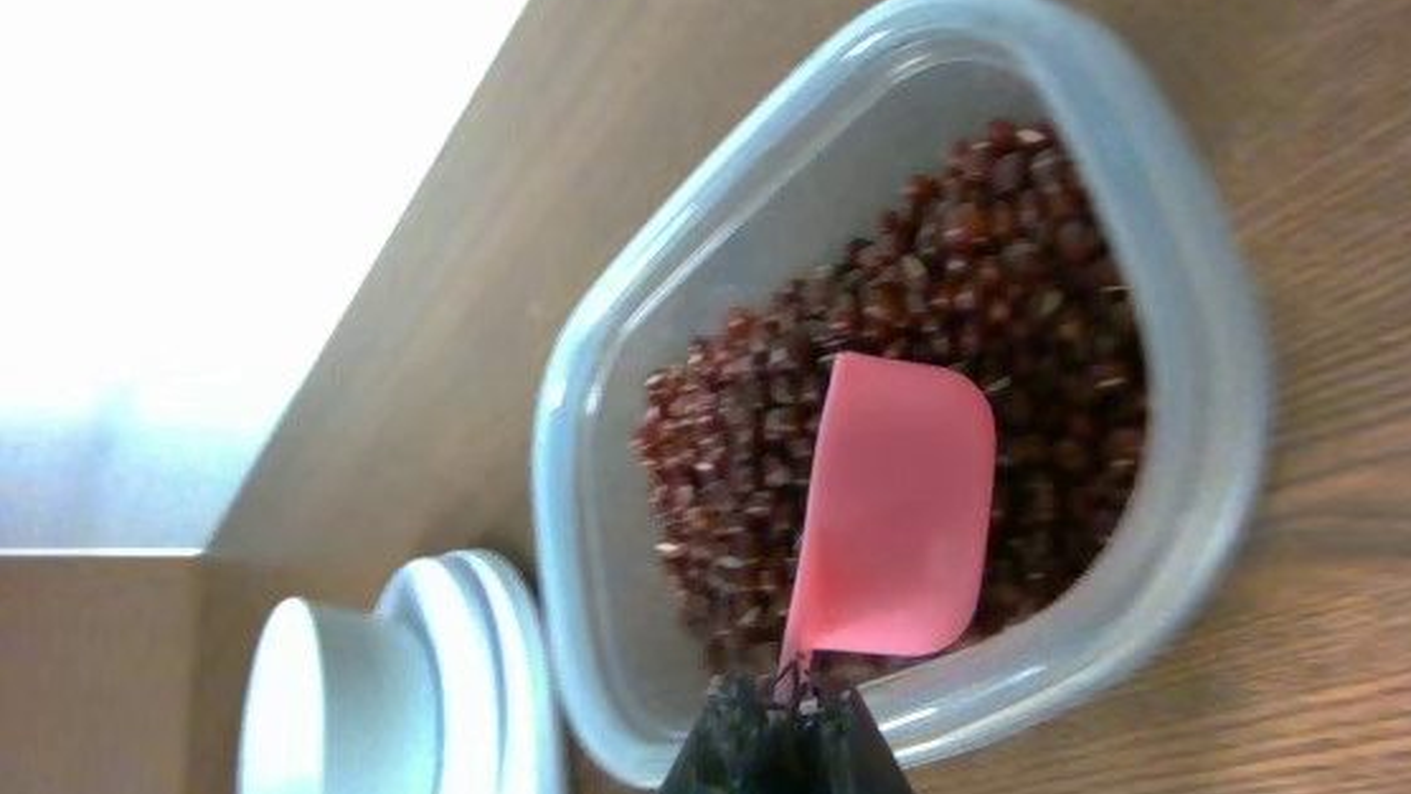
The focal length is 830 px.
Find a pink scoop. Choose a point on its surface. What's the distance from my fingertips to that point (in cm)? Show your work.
Where the fingertips would meet: at (800, 717), depth ≈ 9.5 cm
Pink scoop: at (902, 475), depth ≈ 11.0 cm
Forward = object depth - fingertip depth = 11.0 - 9.5 = 1.5 cm
Right of the fingertips ≈ 1.3 cm
Down from the fingertips ≈ -2.7 cm
Total distance = √(forward² + right² + down²) = √(1.5² + 1.3² + (-2.7)²) = 3.4 cm
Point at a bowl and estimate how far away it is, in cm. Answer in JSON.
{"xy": [965, 52], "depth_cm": 13.5}
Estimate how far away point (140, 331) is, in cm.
64.3
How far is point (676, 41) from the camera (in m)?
0.336
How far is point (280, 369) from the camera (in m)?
0.725
